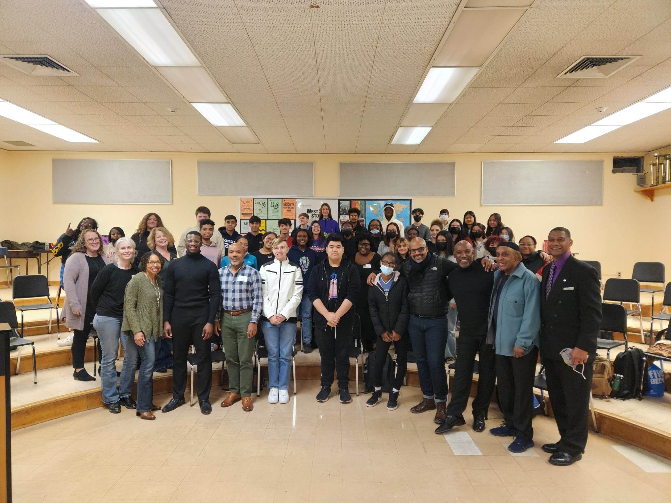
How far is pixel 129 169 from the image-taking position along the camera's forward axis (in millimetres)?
8164

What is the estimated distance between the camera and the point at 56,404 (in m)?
3.48

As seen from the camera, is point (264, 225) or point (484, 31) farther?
point (264, 225)

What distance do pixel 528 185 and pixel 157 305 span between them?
745 cm

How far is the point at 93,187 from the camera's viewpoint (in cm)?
817

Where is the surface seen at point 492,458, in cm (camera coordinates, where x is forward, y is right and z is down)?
(286, 116, 153)

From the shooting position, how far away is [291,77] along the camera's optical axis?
169 inches

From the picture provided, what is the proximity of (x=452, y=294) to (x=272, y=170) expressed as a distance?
5755 millimetres

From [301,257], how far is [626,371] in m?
3.43

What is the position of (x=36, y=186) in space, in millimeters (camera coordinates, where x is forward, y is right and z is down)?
(8172, -6304, -1376)

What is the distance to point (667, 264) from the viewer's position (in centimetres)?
753

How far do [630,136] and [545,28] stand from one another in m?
4.75

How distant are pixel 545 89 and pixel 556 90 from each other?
0.16 meters

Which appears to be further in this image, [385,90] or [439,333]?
[385,90]

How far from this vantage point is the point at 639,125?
6.11 meters

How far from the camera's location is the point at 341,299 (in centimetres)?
391

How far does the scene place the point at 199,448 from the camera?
9.82 feet

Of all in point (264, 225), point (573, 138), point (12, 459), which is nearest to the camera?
point (12, 459)

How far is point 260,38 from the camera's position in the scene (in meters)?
3.52

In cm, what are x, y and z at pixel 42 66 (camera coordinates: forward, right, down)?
(416, -315, -198)

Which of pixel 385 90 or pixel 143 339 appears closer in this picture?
pixel 143 339

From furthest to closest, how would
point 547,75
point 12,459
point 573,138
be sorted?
point 573,138 → point 547,75 → point 12,459

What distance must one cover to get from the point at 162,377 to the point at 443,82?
14.8ft
